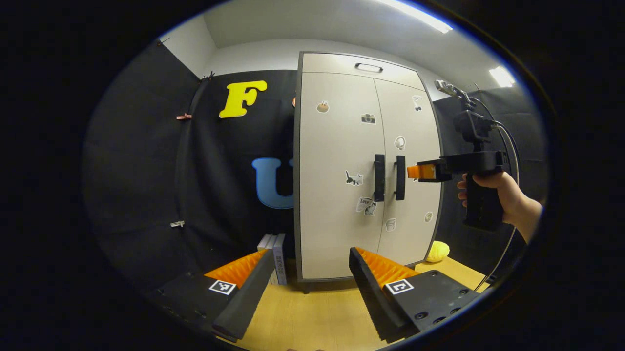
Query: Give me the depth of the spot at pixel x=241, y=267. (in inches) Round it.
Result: 4 in.
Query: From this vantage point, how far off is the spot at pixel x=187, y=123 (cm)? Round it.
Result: 69 cm.
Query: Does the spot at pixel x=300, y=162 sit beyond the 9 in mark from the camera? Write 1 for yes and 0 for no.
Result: 1
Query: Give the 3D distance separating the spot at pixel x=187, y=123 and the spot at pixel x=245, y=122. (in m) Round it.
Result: 0.40 m.
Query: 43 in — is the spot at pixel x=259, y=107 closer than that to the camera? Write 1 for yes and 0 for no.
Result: 1
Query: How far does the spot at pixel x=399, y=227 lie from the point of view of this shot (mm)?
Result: 442 mm.
